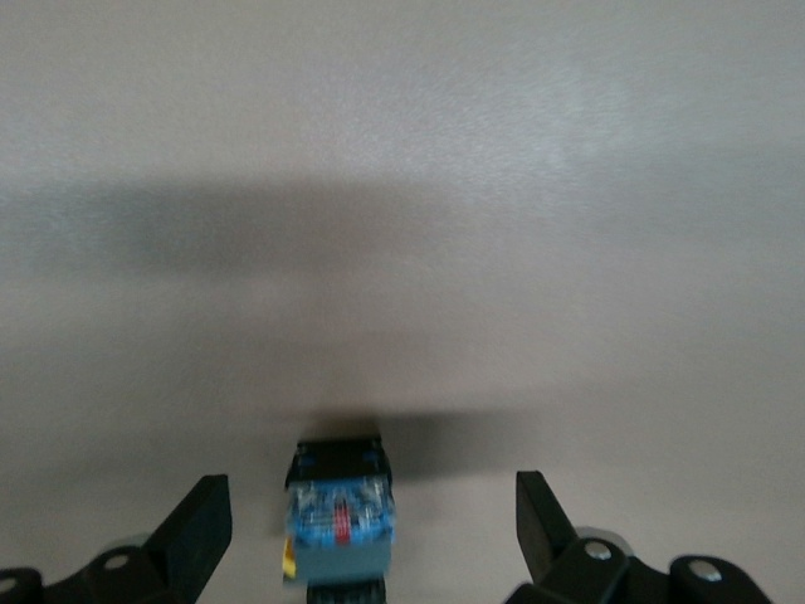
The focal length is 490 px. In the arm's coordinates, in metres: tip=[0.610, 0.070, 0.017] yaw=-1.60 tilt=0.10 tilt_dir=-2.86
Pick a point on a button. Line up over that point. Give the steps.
Button: pixel (341, 521)
Spot straight below the gripper: (373, 481)
Error right in the picture: about -0.009 m
Error up in the picture: about -0.003 m
Picture right, in the arm's axes = (cos(yaw), sin(yaw)) = (cos(-1.60), sin(-1.60)) = (-0.029, -1.000)
Picture up, in the arm's axes = (-sin(yaw), cos(yaw)) = (1.000, -0.029)
Move = error right * picture right + error up * picture up = -0.009 * (-0.029, -1.000) + (-0.003) * (1.000, -0.029) = (-0.003, 0.009) m
Goal = tip + move = (0.610, 0.070) + (-0.003, 0.009) = (0.607, 0.079) m
Distance to move = sqrt((-0.003)^2 + 0.009^2) = 0.009 m
Lined up before moving (within 0.02 m)? 0.009 < 0.02, so yes
